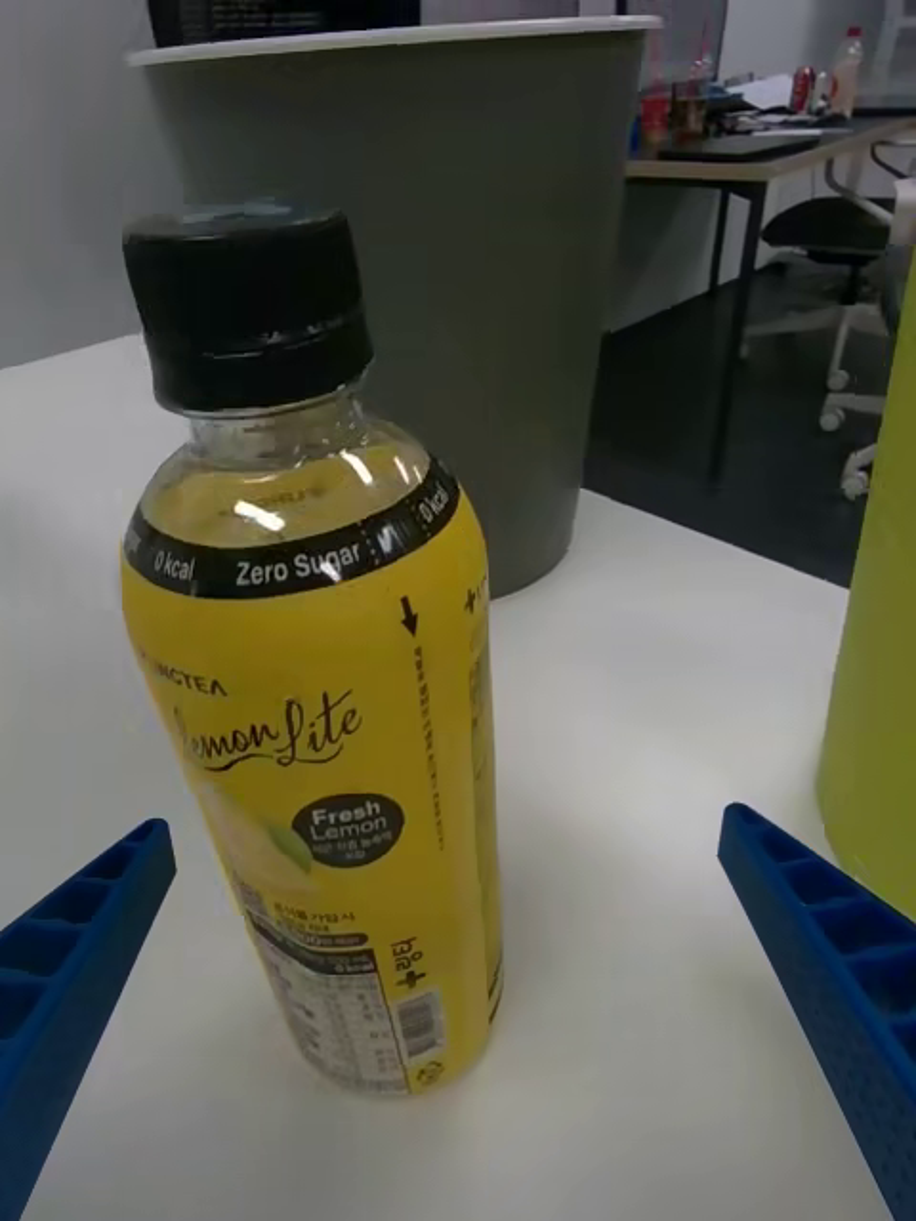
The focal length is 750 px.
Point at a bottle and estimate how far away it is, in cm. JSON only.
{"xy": [315, 764], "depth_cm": 12.1}
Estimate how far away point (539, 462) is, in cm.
34.0
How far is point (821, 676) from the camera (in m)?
0.319
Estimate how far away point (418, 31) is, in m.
0.218
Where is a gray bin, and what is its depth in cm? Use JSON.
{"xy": [437, 287], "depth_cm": 27.0}
